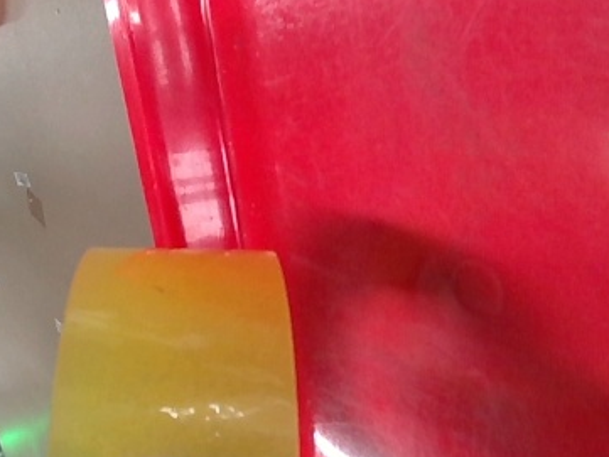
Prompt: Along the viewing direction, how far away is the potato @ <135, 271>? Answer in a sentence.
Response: I don't see a potato.

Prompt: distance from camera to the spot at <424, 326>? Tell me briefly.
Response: Approximately 8.1 inches.

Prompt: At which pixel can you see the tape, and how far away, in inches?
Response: <172, 398>, 4.7 inches

